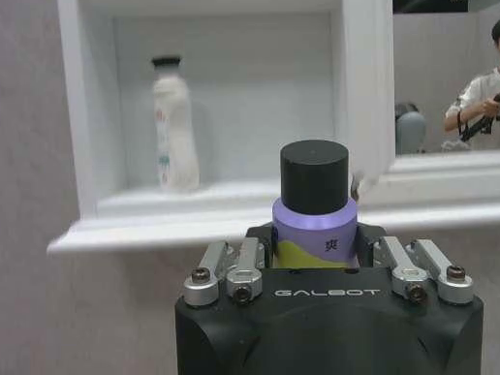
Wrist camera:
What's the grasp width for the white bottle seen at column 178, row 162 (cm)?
3.6

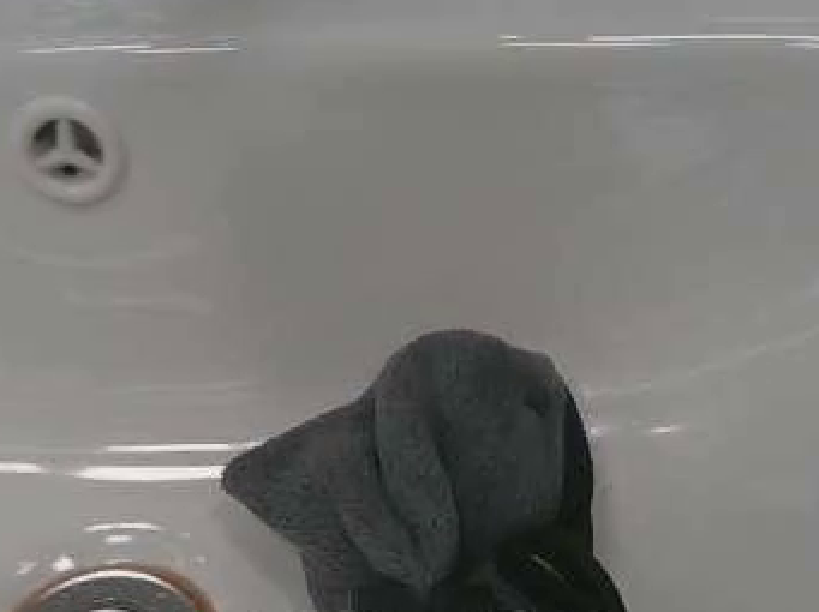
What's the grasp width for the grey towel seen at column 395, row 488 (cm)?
4.7

